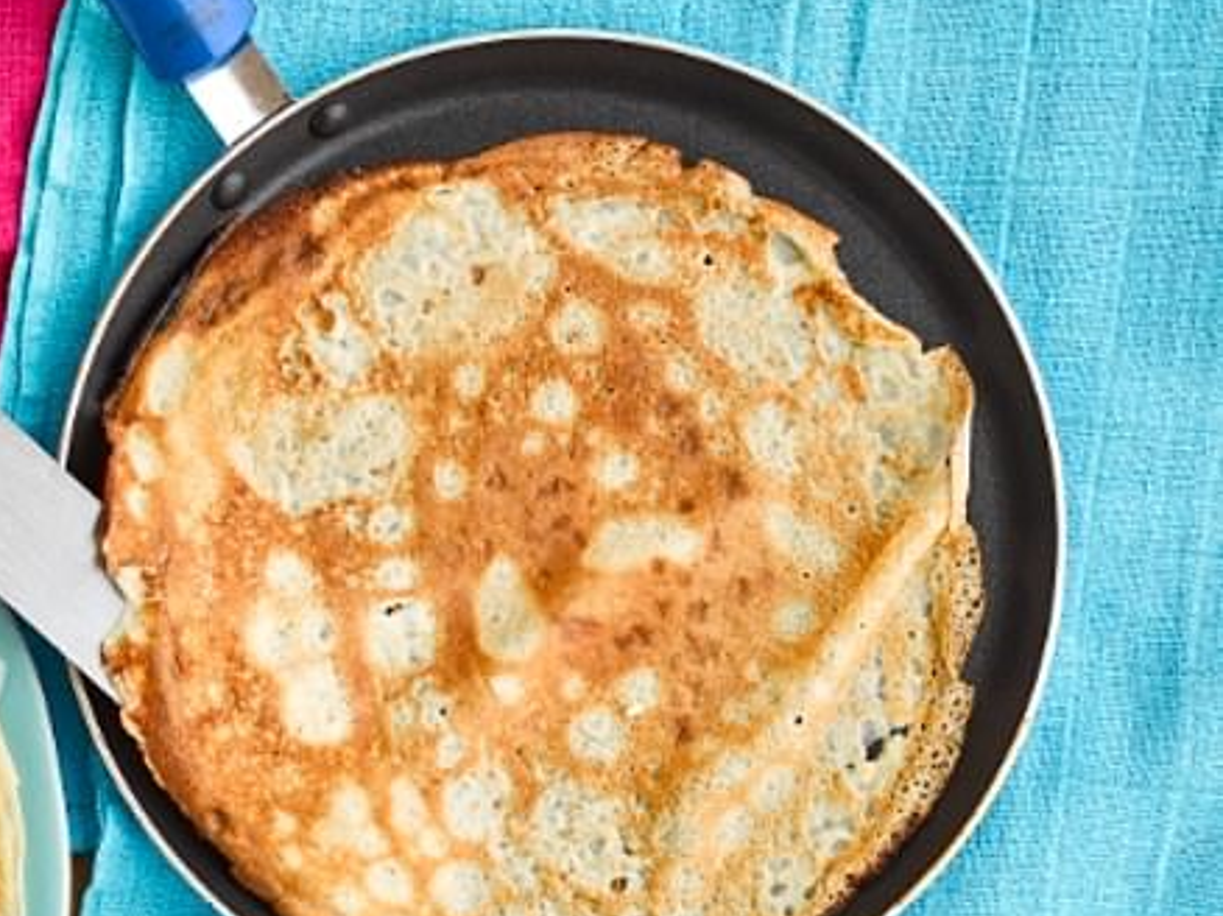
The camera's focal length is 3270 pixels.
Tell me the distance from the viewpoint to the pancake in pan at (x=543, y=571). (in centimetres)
Maybe 77.0 cm.
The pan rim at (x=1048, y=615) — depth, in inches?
It's roughly 30.3 in from the lens.
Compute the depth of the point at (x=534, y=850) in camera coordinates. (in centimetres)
It's roughly 77.8 cm from the lens.
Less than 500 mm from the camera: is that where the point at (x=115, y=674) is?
no
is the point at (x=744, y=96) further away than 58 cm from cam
yes
